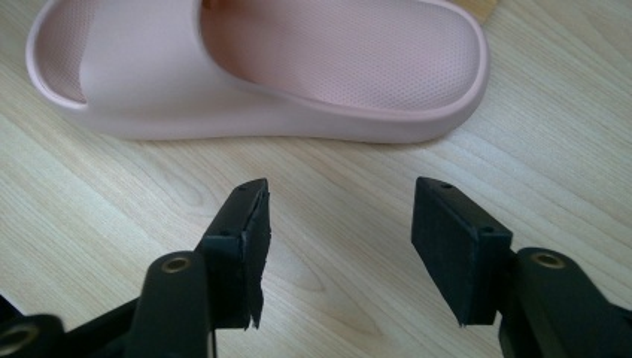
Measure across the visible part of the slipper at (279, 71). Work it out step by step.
True size ≈ 24.9 cm
Endpoints: (29, 71), (488, 71)
Size in pixels = 488 - 29 = 459 px
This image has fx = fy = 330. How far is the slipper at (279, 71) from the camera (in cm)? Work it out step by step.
Depth = focal length * true size / size in pixels = 330 * 24.9 / 459 = 17.9 cm
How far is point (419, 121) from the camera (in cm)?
17.6
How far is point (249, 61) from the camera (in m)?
0.18
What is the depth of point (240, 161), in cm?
20.2
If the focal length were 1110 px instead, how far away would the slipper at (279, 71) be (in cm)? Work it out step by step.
Depth = focal length * true size / size in pixels = 1110 * 24.9 / 459 = 60.2 cm
